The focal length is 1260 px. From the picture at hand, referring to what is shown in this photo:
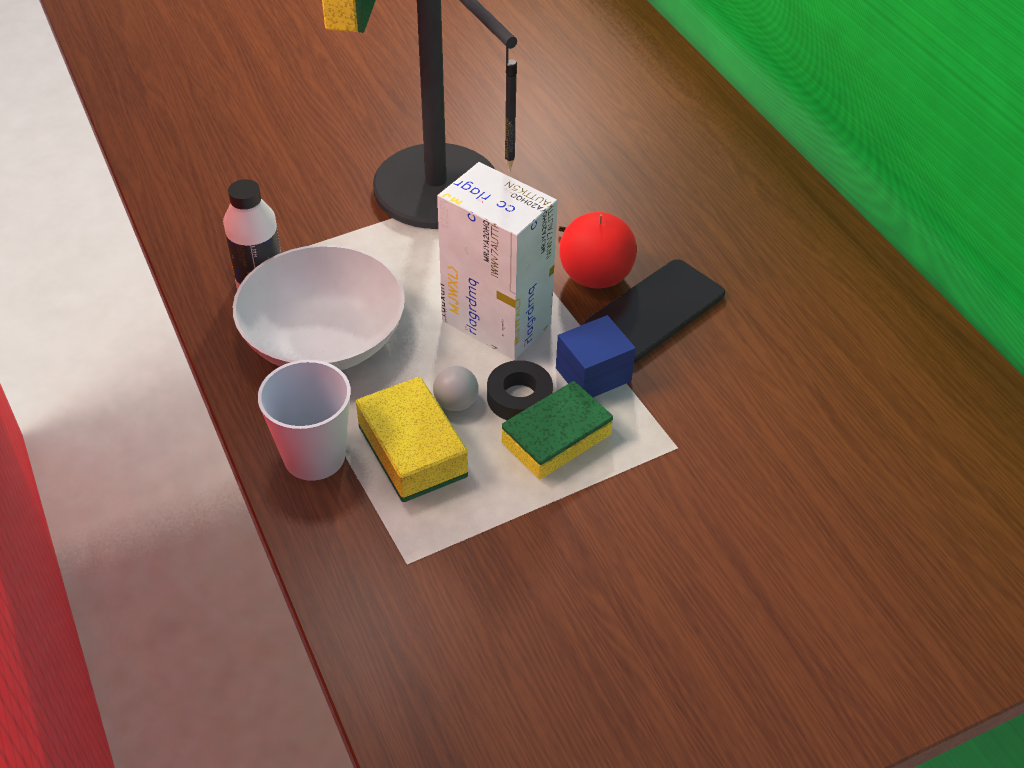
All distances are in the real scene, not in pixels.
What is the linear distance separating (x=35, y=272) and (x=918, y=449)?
205.5cm

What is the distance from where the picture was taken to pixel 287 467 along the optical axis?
1.129m

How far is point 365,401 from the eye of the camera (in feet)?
3.750

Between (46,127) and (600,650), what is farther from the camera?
(46,127)

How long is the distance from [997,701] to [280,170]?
921mm

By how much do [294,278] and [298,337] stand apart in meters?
0.066

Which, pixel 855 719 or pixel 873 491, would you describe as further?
pixel 873 491

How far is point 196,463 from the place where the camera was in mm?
2319

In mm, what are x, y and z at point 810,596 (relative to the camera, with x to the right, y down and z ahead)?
(251, 179, 1056)

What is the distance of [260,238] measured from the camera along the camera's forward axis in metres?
1.229

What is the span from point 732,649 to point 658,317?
0.374 m

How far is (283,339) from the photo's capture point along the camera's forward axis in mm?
1240

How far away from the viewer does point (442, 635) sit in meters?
1.026

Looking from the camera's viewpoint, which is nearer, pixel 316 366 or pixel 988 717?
pixel 988 717

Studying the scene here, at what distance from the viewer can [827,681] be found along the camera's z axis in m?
1.003

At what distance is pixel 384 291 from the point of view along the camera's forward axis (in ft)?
4.111

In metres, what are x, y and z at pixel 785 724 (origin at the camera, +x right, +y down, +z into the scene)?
(0.213, 0.265, 0.978)
